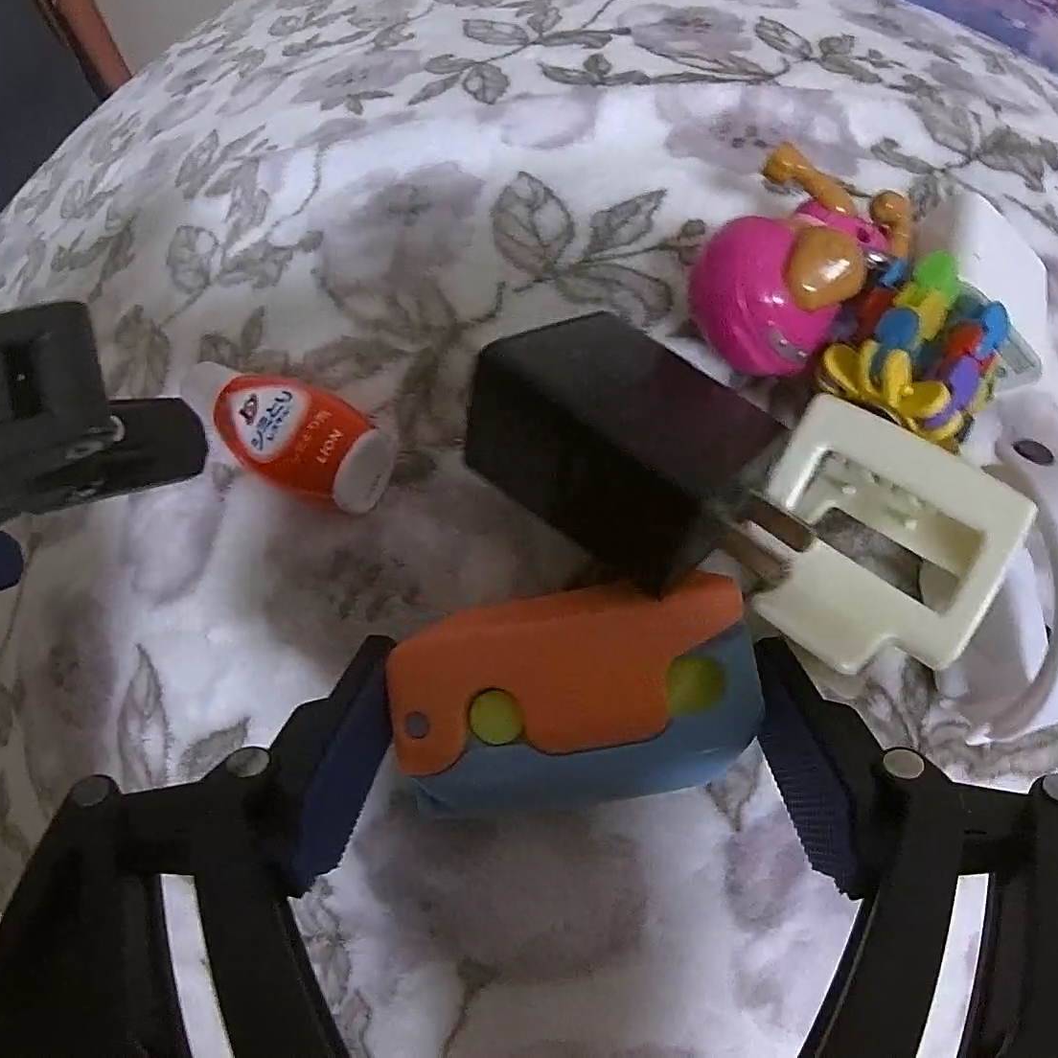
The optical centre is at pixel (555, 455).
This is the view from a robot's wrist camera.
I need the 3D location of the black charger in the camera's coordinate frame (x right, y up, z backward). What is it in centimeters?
[0.6, 0.8, -9.5]
